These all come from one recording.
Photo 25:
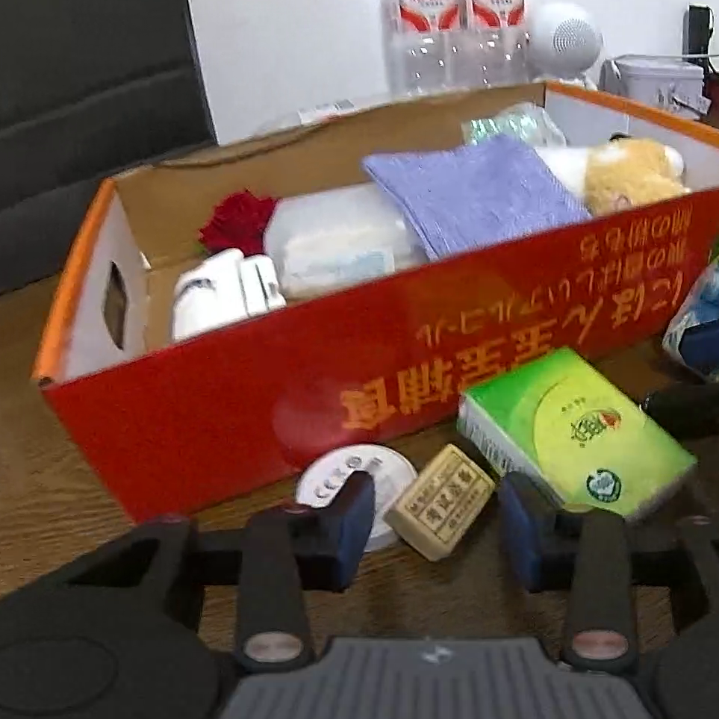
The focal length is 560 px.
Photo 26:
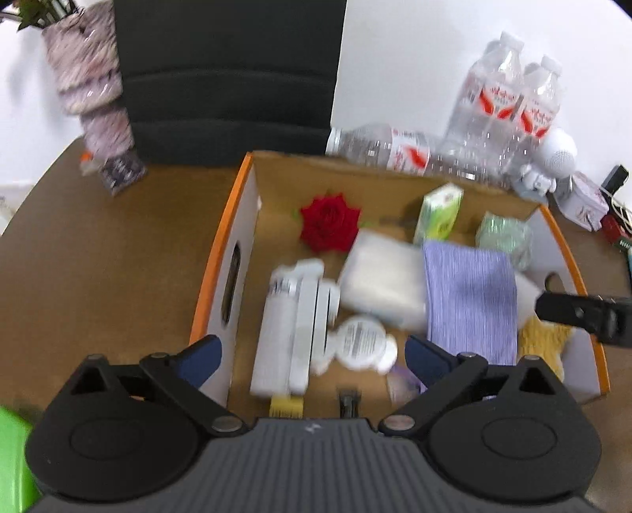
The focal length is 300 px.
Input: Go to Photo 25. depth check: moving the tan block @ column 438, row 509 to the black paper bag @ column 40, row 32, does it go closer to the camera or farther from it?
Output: Farther.
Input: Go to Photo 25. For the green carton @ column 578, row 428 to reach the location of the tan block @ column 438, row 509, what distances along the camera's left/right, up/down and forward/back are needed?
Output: Left by 43 mm, down by 23 mm, back by 7 mm.
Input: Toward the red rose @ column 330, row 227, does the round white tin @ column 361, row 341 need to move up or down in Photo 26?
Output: Up.
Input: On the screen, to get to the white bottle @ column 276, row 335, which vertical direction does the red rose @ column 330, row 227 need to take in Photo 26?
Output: Down.
